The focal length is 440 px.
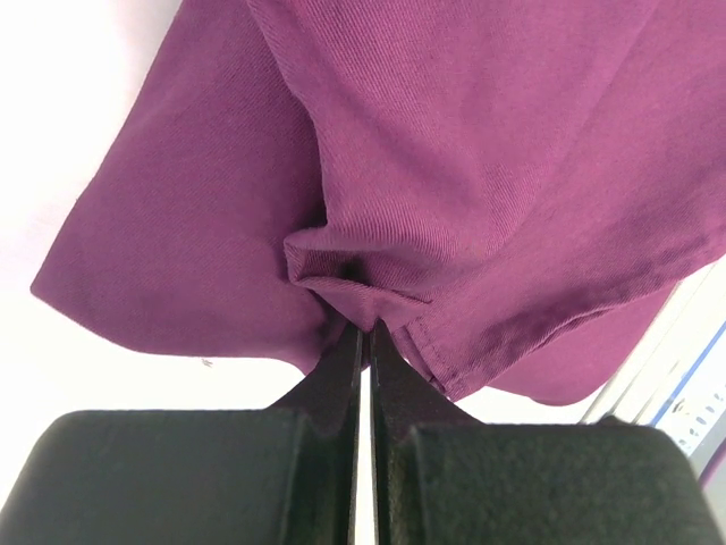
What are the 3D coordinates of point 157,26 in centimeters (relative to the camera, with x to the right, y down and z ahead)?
(-7.3, -8.5, 15.0)

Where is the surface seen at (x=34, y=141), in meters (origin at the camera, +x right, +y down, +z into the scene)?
(-0.114, -0.045, 0.148)

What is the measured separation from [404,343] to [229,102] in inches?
3.81

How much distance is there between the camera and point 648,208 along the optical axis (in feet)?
0.570

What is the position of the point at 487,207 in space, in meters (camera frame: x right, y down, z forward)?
(0.034, -0.020, 0.130)

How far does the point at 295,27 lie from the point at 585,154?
112 millimetres

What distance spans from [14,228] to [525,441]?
18.4 cm

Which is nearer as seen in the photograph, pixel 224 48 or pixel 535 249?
pixel 224 48

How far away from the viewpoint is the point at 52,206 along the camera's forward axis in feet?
0.509

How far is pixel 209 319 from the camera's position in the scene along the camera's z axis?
0.419 feet

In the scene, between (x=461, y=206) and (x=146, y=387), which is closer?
(x=461, y=206)

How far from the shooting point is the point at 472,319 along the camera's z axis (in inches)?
6.54

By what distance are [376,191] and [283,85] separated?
35 mm

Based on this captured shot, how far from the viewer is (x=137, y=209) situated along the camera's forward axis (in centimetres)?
11.0

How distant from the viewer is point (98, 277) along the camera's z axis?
0.114 meters

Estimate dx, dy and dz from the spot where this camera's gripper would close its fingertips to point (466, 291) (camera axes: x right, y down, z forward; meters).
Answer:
(0.036, -0.015, 0.010)

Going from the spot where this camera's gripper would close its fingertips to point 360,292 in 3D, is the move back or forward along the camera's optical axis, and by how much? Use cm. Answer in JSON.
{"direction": "back", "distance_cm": 2.4}

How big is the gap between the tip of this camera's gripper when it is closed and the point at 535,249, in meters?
0.071

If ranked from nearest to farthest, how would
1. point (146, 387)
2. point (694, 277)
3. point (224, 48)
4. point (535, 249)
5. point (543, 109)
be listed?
1. point (224, 48)
2. point (543, 109)
3. point (535, 249)
4. point (146, 387)
5. point (694, 277)

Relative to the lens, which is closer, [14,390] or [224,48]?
[224,48]

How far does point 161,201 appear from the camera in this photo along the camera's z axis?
111 millimetres

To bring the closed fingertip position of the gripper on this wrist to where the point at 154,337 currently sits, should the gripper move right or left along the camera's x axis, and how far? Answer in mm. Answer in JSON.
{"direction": "left", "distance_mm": 60}

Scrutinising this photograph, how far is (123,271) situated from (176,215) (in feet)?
0.068

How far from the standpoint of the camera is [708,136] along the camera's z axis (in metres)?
0.171

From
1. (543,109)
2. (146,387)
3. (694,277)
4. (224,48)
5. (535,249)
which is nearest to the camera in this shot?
(224,48)

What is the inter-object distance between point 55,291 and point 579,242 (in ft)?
0.567

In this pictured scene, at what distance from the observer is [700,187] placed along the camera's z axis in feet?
0.578
